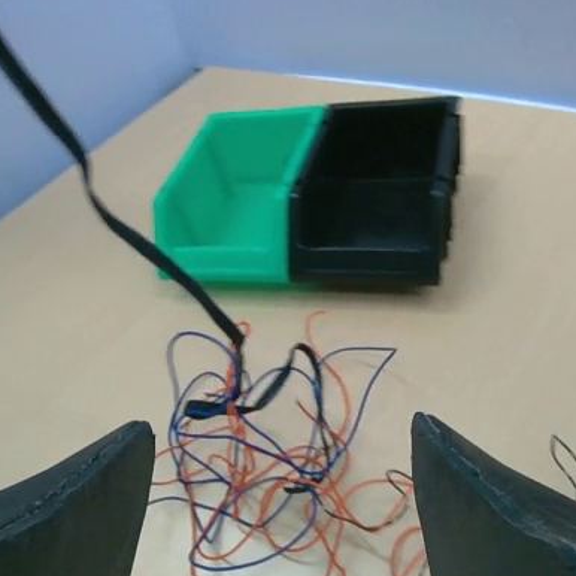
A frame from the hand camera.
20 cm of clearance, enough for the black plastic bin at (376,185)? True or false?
True.
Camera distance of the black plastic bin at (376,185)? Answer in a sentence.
The black plastic bin at (376,185) sits about 57.1 cm away.
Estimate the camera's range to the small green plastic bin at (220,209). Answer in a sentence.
The small green plastic bin at (220,209) sits about 58.9 cm away.
